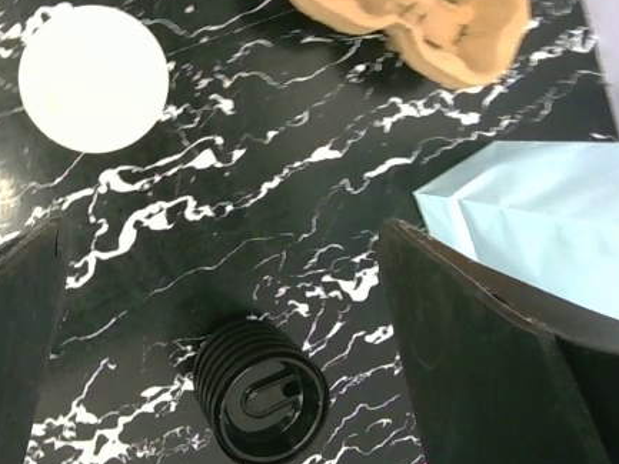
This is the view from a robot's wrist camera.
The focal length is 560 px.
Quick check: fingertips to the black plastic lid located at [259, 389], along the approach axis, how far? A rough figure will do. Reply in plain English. To be level with the black plastic lid located at [259, 389], the gripper must still advance 0.05m.
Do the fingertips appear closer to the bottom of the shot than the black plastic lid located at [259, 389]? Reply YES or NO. NO.
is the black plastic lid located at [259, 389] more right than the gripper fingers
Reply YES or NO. YES
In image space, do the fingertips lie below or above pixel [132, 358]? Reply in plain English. In the photo, the fingertips are above pixel [132, 358].
